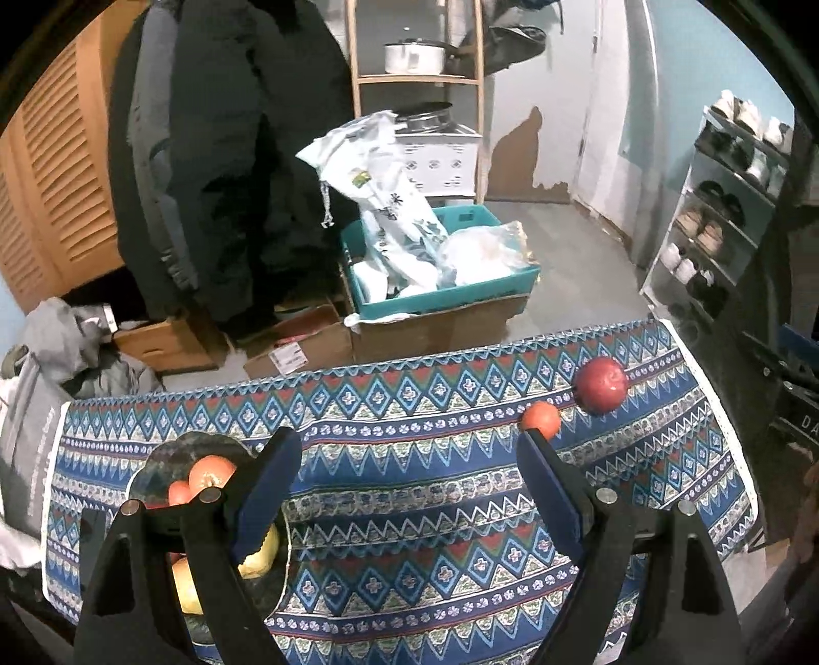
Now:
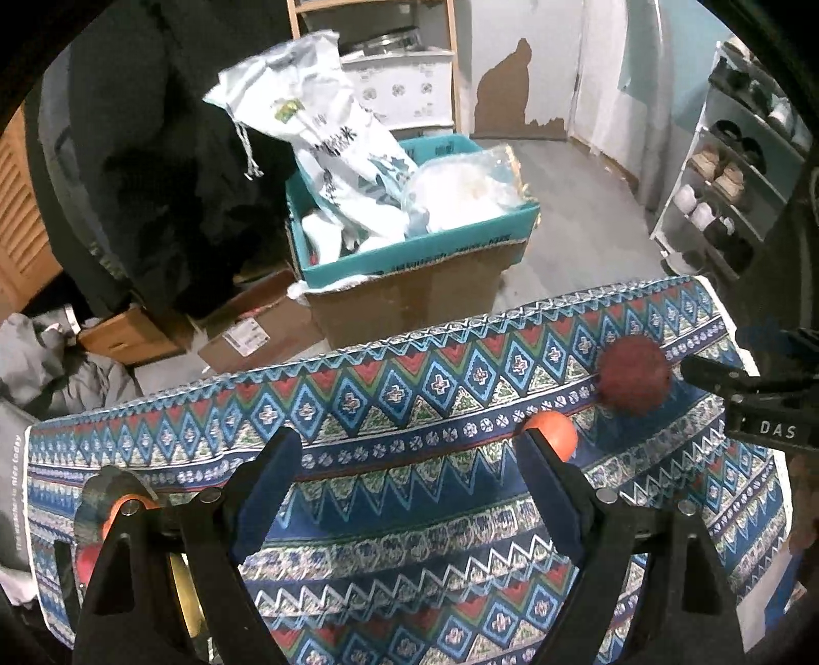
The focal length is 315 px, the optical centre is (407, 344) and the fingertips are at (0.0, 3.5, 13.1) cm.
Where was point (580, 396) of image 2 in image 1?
[563, 399]
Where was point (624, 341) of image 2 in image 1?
[595, 364]
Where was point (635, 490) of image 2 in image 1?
[607, 466]
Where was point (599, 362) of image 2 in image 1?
[576, 378]
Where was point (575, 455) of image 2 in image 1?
[560, 437]
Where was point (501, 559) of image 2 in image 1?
[482, 513]
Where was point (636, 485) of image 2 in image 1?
[607, 462]
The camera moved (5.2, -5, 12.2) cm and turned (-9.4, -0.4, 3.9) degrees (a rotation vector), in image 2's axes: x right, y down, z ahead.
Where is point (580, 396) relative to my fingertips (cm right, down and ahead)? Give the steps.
Same point in image 1: (563, 399)
Lens distortion: significant, but it mostly cancels in the depth
Without the rotation = (563, 399) rotated by (9.4, 0.4, -3.9) degrees = (565, 336)
Disparity in y = 336 - 396 = -60 px
Pixels from centre = 336 - 344 = -8 px
Depth = (focal length × move down - pixels from centre × move ahead) / disparity = (315 × (-5) - (-8) × 12.2) / (-60) = (-1575 - (-97.6)) / (-60) = -1477.4 / (-60) = 24.6 cm
Right of the camera ≈ 15.3 cm
Down from the camera ≈ 4.6 cm
Offset = (right, down, depth) - fingertips = (15.3, 4.6, 24.6) - (0.0, 3.5, 13.1) = (15.3, 1.1, 11.5) cm
Would the fingertips close on that exact spot? no
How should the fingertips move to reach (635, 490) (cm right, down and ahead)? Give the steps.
Same point in image 1: (607, 466)
Lens distortion: too large to triangulate
Estimated depth ≈ 20.3 cm
Right of the camera ≈ 20.4 cm
Down from the camera ≈ 13.1 cm
Offset = (right, down, depth) - fingertips = (20.4, 13.1, 20.3) - (0.0, 3.5, 13.1) = (20.4, 9.6, 7.2) cm
Would the fingertips close on that exact spot? no
